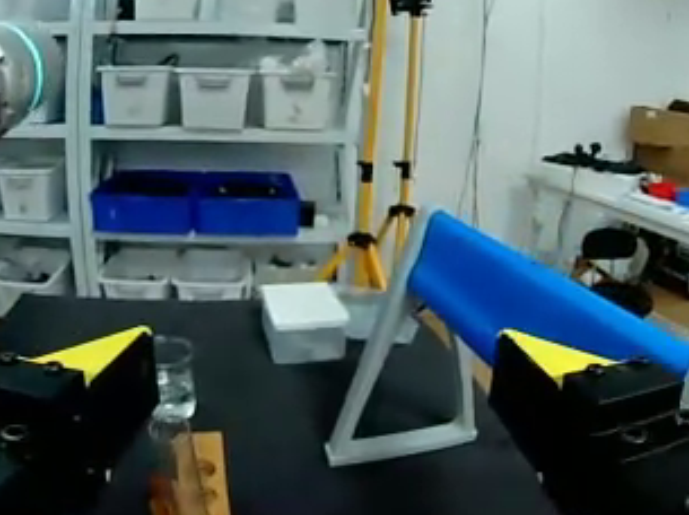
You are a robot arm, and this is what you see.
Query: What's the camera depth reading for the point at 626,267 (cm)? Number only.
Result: 265
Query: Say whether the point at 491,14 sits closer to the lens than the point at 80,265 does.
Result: no
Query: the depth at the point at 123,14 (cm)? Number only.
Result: 173
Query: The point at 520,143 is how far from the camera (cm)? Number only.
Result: 271
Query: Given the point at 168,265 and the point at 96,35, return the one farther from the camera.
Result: point at 168,265
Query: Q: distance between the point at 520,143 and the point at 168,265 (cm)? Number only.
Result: 211
